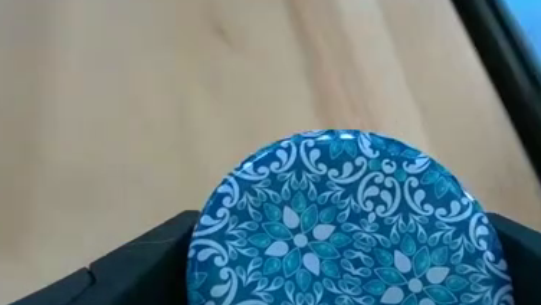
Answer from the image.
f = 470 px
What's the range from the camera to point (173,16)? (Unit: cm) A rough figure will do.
20
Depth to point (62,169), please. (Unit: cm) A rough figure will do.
15
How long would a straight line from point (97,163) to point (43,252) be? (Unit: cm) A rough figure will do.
3
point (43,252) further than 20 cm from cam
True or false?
false
